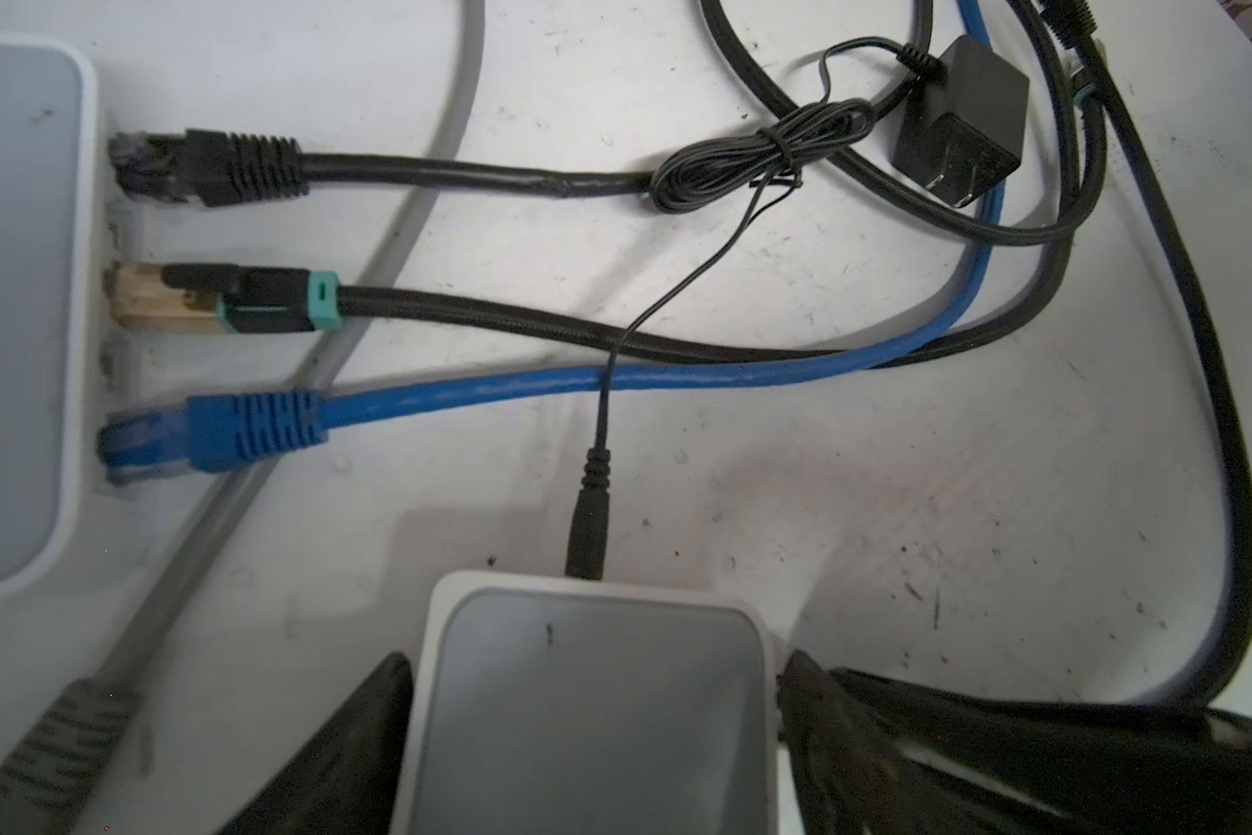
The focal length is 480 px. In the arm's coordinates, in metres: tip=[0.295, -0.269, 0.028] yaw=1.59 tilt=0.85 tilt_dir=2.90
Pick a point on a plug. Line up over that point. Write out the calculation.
Plug: pixel (960, 143)
Spot straight below the gripper: (592, 677)
Gap right in the picture ≈ 0.139 m
Gap up in the picture ≈ 0.157 m
Picture right, in the arm's axes = (cos(yaw), sin(yaw)) = (cos(1.59), sin(1.59)) = (-0.019, 1.000)
Picture up, in the arm's axes = (-sin(yaw), cos(yaw)) = (-1.000, -0.019)
Move = gap right * picture right + gap up * picture up = 0.139 * (-0.019, 1.000) + 0.157 * (-1.000, -0.019) = (-0.160, 0.136) m
New position = tip + move = (0.295, -0.269) + (-0.160, 0.136) = (0.135, -0.133) m
Length of the move = sqrt((-0.160)^2 + 0.136^2) = 0.210 m
Lined up before the move (within 0.02 m)? 0.210 >= 0.02, so no
